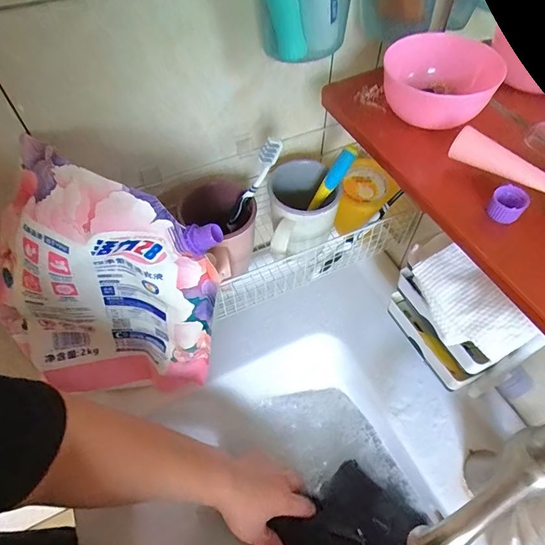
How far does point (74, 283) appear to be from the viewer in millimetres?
348

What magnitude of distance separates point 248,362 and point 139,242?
0.827 feet

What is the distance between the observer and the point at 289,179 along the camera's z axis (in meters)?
0.444

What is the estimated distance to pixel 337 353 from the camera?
0.537 metres

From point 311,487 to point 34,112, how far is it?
0.550 m

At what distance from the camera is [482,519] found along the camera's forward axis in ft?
0.952

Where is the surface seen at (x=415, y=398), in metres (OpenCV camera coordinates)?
(0.177, 0.156, 0.469)

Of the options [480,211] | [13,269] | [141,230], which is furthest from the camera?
[13,269]

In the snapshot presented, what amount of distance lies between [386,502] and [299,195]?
0.386 m

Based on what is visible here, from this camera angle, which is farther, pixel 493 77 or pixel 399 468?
pixel 399 468

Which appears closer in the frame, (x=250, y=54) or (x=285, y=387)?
(x=250, y=54)

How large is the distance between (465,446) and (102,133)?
0.515 metres

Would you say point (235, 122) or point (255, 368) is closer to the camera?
point (235, 122)

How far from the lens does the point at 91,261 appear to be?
329 mm

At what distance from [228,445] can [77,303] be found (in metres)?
0.278

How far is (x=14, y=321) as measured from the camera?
15.75 inches

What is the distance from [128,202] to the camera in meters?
0.290

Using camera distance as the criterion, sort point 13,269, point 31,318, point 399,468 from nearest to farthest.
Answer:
point 13,269 → point 31,318 → point 399,468

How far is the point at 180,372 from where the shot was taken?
0.450 m

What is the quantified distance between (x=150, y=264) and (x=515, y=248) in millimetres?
269

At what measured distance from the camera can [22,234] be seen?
0.338 m

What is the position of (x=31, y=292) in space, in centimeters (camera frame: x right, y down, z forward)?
(-22.0, 1.9, 36.2)

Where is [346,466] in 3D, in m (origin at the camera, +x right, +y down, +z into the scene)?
(0.095, 0.247, 0.484)
